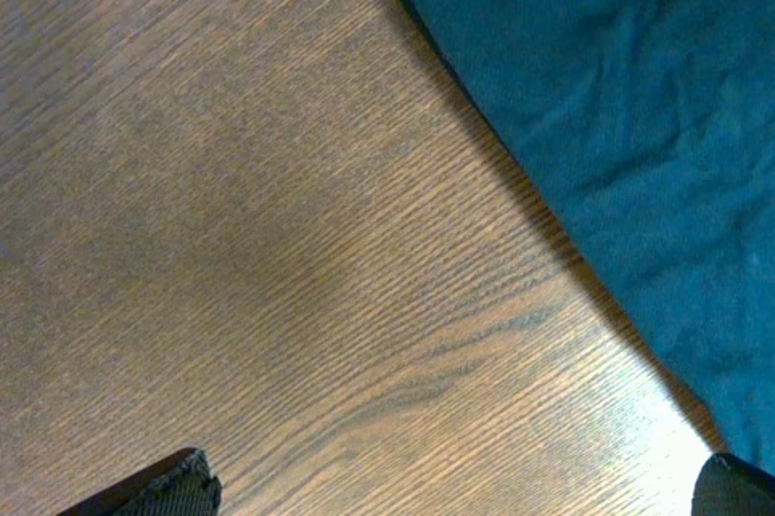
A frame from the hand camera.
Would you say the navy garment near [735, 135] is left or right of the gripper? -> right
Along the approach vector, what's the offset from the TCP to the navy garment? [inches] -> 4.7 in
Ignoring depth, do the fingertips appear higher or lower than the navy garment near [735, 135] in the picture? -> lower
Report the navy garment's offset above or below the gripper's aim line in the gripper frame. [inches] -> up: 1.7 in
